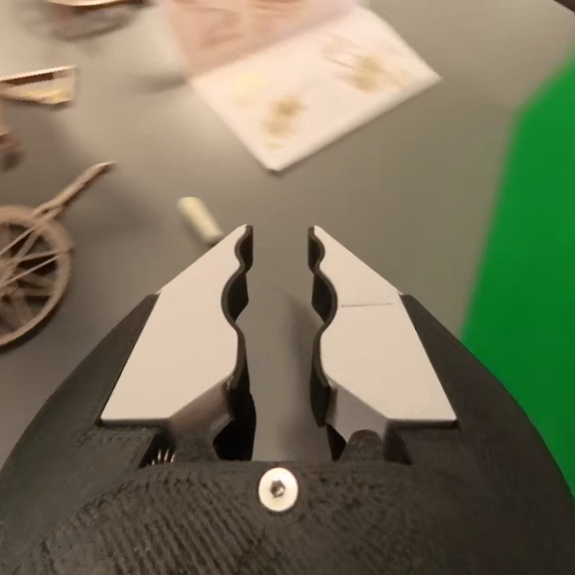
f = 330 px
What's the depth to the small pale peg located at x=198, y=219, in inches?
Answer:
6.9 in
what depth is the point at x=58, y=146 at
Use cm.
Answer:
18.1 cm
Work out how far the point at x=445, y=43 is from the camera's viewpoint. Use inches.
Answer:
10.2 in
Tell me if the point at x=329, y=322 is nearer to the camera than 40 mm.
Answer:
no
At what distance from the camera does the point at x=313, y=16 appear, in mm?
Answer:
237 mm
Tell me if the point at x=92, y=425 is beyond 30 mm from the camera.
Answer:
yes
